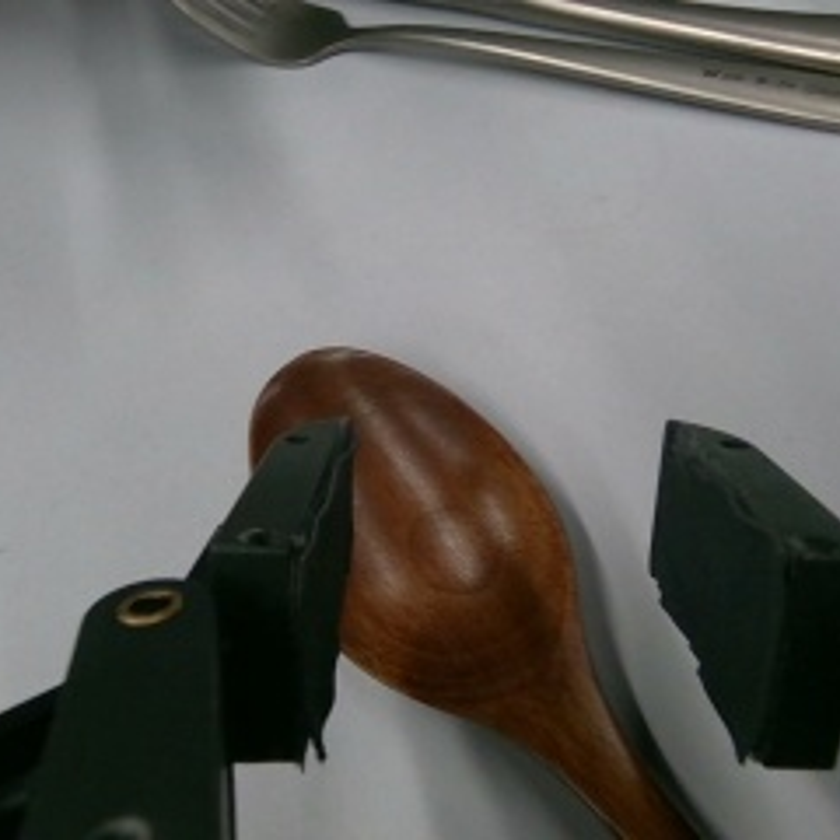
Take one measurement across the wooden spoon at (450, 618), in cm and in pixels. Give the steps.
Real size ≈ 3.4 cm
Endpoints: (359, 662), (570, 561)
Apparent size = √((570 - 359)² + (662 - 561)²) = 234 px
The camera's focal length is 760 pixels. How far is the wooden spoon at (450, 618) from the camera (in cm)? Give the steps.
Distance = focal length × real size / apparent size = 760 × 3.4 / 234 = 11.0 cm
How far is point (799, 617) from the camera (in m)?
0.066
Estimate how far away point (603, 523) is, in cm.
12.5
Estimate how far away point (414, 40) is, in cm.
19.1
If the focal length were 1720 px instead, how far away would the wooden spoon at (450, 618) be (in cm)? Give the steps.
Distance = focal length × real size / apparent size = 1720 × 3.4 / 234 = 25.0 cm
